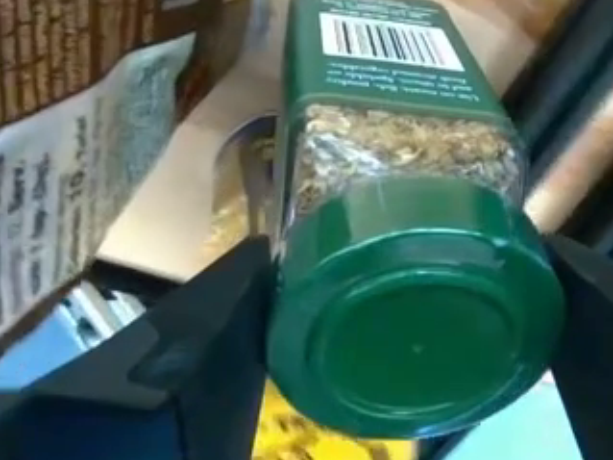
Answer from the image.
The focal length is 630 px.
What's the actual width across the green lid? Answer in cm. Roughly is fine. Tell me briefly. Just about 4 cm.
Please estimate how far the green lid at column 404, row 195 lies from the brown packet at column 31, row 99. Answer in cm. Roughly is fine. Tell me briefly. ~6 cm
